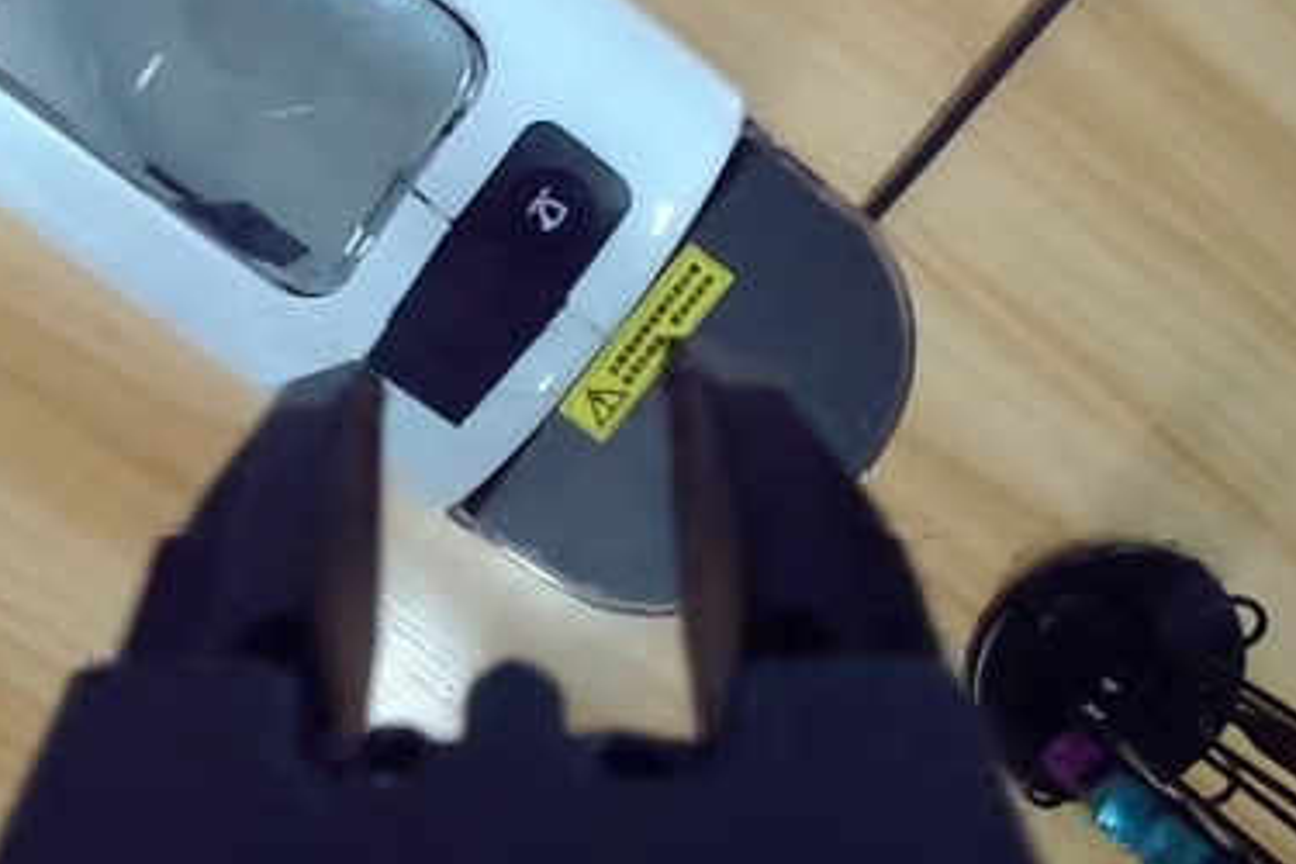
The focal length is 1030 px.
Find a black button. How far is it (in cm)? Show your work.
Position in the image: (506, 267)
Edge pixels: (416, 395), (587, 151)
Apparent size = √((587 - 416)² + (395 - 151)²) = 298 px
Actual size ≈ 4.7 cm
Depth = focal length · actual size / apparent size = 1030 · 4.7 / 298 = 16.2 cm
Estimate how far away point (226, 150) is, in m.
0.160
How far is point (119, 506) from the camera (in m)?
0.394
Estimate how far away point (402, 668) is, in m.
0.410
